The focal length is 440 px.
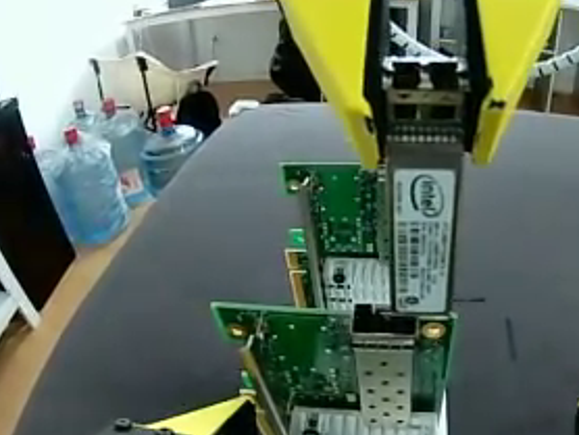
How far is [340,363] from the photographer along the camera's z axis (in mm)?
122

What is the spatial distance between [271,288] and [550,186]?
0.988 ft

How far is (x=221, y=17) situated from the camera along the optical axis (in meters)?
3.022

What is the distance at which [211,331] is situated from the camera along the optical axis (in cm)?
31.0

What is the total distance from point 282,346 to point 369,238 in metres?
0.077

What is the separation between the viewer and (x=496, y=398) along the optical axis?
22.4cm

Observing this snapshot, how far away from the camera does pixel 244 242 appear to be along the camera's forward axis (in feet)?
1.278

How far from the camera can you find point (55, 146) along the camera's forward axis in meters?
1.740

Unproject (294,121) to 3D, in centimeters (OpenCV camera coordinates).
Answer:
(0.4, -13.0, 59.4)

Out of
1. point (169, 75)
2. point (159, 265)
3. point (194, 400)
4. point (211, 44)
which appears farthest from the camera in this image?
point (211, 44)

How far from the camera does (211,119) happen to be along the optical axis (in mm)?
2115

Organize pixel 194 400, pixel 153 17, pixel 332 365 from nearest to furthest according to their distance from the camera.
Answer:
pixel 332 365 < pixel 194 400 < pixel 153 17

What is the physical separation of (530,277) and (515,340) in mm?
67

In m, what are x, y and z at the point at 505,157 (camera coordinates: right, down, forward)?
(0.242, -0.073, 0.453)

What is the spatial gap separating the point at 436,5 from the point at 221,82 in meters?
1.743

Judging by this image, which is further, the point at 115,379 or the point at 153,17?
the point at 153,17

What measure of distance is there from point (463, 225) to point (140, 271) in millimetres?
292

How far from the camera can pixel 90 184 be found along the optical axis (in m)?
1.665

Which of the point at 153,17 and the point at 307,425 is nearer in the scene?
the point at 307,425

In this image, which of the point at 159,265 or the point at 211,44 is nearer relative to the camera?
the point at 159,265

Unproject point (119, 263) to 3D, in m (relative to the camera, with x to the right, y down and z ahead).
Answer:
(-0.164, 0.040, 0.394)

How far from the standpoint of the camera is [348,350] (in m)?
0.118

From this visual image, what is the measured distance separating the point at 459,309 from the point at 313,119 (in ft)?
1.230
